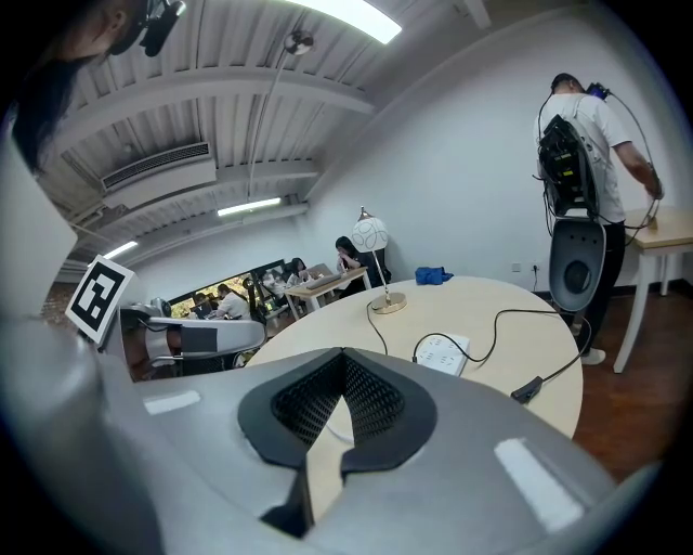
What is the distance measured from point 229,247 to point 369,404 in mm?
3854

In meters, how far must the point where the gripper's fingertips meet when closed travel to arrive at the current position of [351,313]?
0.59

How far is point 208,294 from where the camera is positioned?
2.69 meters

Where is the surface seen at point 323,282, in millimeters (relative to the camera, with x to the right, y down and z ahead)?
(-225, 101, 1542)

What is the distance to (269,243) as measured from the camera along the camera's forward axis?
133.83 inches

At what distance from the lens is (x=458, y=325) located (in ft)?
1.18

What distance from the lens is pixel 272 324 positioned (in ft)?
10.41

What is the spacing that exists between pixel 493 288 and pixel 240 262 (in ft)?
12.55

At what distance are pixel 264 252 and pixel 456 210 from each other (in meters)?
3.51

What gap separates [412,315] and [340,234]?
7.927 feet

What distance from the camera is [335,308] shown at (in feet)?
2.69

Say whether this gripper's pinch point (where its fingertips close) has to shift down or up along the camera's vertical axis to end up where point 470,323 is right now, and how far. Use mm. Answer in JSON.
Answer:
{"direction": "down", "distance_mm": 79}

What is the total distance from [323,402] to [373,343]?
377 mm

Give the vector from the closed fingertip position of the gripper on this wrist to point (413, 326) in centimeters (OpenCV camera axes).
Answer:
(19.8, 10.5, 32.9)

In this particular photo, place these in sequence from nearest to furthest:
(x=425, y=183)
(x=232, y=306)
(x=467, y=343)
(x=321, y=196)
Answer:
(x=467, y=343) < (x=425, y=183) < (x=232, y=306) < (x=321, y=196)

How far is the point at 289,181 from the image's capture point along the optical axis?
2.85 m

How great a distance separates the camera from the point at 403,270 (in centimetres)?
204.1

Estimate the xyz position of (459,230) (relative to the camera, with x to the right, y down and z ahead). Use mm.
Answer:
(1098, -404, 1372)

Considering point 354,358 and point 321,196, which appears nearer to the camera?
point 354,358

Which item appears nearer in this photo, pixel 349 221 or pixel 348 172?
pixel 348 172

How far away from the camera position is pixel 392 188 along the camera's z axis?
5.772ft

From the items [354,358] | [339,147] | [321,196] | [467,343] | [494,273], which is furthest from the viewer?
[321,196]

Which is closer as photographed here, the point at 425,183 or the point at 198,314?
the point at 425,183

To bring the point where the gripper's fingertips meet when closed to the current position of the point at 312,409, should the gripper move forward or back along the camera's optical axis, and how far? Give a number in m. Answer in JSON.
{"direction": "back", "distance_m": 0.034}

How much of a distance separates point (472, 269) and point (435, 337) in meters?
1.53

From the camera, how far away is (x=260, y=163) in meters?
2.06

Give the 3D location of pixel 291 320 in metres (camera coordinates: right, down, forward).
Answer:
(-1.112, 0.982, 3.128)
